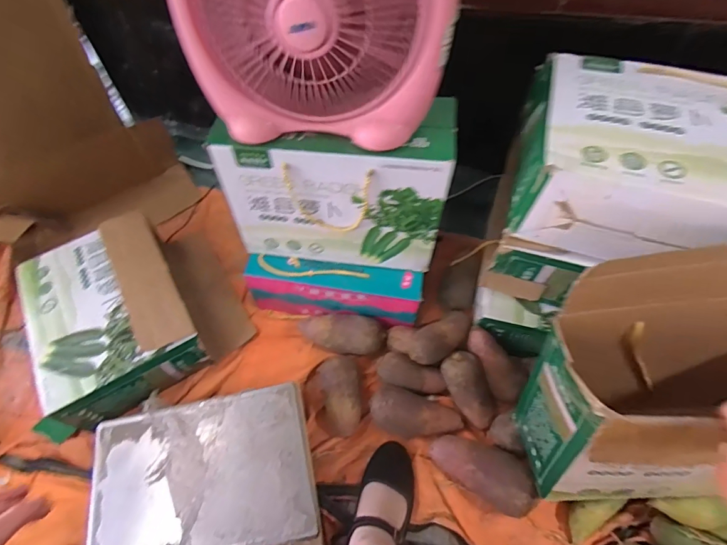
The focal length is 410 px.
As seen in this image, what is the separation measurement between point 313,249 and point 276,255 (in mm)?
86

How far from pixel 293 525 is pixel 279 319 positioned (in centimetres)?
40.5

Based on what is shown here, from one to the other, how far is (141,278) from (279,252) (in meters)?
0.257

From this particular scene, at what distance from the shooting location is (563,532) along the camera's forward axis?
685 mm

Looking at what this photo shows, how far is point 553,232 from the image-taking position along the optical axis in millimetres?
615

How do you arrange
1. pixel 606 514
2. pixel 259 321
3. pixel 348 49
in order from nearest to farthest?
1. pixel 348 49
2. pixel 606 514
3. pixel 259 321

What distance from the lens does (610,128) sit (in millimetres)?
565

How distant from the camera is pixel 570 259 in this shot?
24.98 inches

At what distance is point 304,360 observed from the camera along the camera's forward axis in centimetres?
83.5

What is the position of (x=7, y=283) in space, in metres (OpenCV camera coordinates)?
(-0.837, 0.026, 0.907)

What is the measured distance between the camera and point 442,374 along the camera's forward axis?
758 millimetres

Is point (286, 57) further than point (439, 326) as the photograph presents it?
No

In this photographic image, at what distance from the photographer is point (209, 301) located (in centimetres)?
93.8

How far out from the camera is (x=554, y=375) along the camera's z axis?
0.547m

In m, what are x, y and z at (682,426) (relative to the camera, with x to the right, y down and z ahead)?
(0.323, 0.157, 0.453)

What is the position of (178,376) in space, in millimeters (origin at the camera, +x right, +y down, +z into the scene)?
(-354, 198, 764)

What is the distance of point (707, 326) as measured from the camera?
0.595 metres

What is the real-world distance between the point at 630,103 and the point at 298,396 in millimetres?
662

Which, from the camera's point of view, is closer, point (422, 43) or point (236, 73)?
point (422, 43)

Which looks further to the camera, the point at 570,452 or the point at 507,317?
the point at 507,317

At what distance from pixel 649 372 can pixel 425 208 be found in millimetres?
421

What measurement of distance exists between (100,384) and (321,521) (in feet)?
1.413

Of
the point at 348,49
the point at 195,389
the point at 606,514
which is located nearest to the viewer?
the point at 348,49
